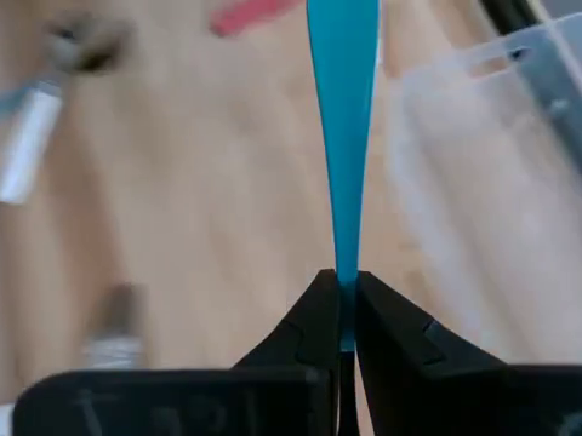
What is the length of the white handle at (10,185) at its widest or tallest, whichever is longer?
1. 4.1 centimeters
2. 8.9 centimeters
2. 8.9 centimeters
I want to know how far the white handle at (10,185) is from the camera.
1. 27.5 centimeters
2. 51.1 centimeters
1. 27.5 centimeters
